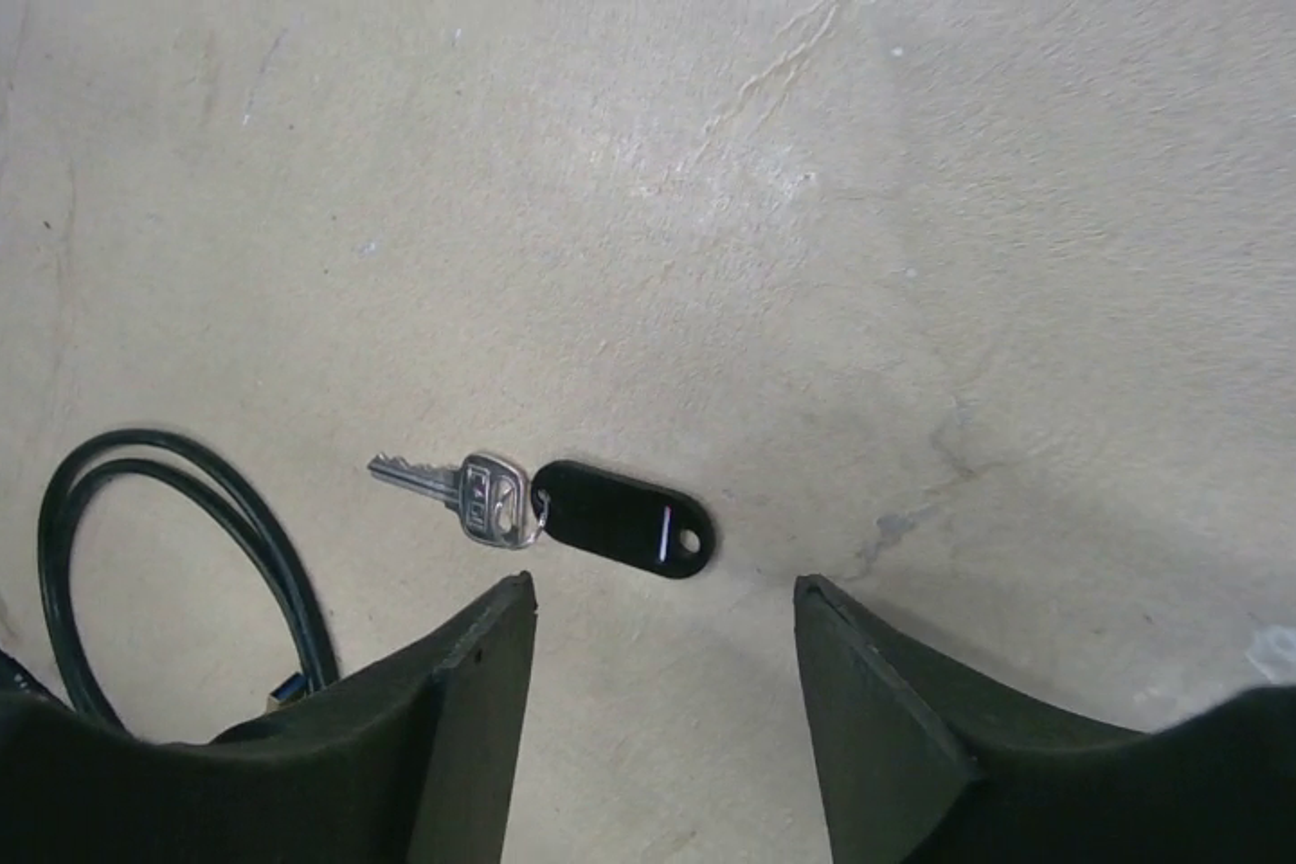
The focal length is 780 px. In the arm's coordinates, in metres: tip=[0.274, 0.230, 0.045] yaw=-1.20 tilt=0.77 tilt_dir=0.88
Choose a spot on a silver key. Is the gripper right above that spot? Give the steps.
Silver key: pixel (483, 486)
Where the gripper would land: (728, 537)
Gap right in the image ≈ -0.069 m
Gap up in the image ≈ 0.005 m
Image right, in the arm's axes = (cos(yaw), sin(yaw)) = (cos(-1.20), sin(-1.20)) = (0.362, -0.932)
Image up, in the arm's axes = (-sin(yaw), cos(yaw)) = (0.932, 0.362)
Move = gap right * image right + gap up * image up = -0.069 * (0.362, -0.932) + 0.005 * (0.932, 0.362) = (-0.020, 0.066) m
Target = tip + move = (0.274, 0.230) + (-0.020, 0.066) = (0.254, 0.296) m
Distance to move = sqrt((-0.020)^2 + 0.066^2) = 0.069 m
Lined up (within 0.02 m)? 0.069 >= 0.02, so no
